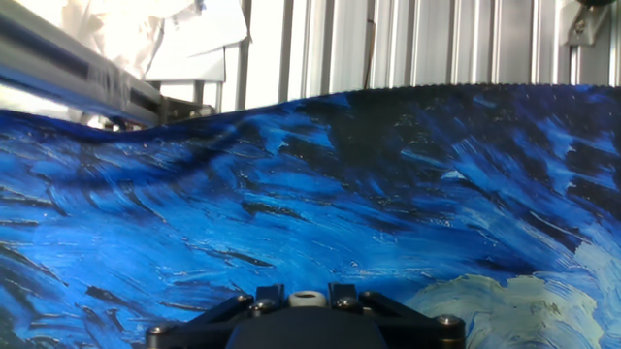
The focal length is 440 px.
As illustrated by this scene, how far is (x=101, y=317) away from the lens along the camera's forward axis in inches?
15.65

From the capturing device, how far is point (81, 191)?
0.397 meters

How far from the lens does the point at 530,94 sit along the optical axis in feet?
1.379

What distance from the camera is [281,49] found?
41.6 cm

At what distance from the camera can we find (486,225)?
1.363 feet

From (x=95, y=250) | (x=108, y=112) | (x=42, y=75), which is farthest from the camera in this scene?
(x=95, y=250)

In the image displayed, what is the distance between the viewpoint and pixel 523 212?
1.369 ft

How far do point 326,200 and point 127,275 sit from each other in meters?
0.193

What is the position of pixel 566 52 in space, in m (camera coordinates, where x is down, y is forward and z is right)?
(-0.114, 0.426, 0.245)

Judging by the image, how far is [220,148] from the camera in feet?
1.329

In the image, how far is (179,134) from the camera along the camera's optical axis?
398 mm

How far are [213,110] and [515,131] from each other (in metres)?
0.287

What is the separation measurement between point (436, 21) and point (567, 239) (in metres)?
0.242

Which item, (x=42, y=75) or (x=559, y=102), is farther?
(x=559, y=102)

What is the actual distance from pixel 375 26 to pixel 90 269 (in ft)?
1.136

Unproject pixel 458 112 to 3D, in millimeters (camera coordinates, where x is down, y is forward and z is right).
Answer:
(-55, 417, 138)

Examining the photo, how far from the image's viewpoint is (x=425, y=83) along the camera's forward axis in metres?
0.419

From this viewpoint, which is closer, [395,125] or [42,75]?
[42,75]

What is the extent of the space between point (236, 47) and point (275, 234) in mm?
179

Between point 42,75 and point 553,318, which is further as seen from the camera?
point 553,318

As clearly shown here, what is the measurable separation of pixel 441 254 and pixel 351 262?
3.33 inches

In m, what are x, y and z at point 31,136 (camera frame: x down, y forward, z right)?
(-0.031, 0.393, -0.251)

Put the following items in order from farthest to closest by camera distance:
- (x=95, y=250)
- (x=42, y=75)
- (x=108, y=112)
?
(x=95, y=250)
(x=108, y=112)
(x=42, y=75)
